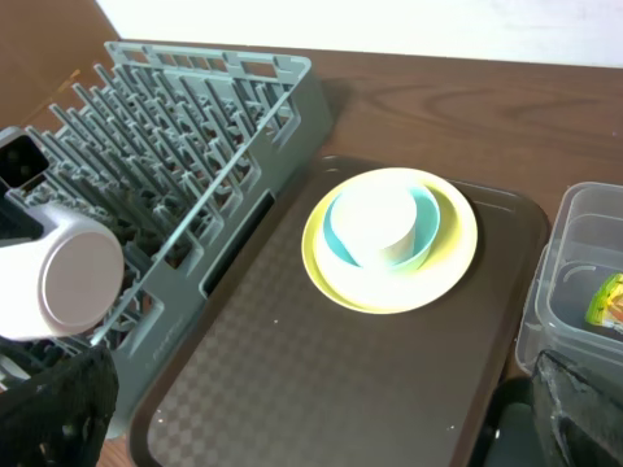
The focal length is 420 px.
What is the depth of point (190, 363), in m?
0.441
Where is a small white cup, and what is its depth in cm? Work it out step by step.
Location: (49, 279)
Opposite edges: (17, 245), (93, 325)
Apparent span = √((93 - 17)² + (325 - 245)²) = 110 px
Actual span ≈ 8.7 cm
Distance = focal length · actual span / apparent span = 420 · 8.7 / 110 = 33.2 cm
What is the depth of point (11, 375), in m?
0.398
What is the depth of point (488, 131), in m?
0.518
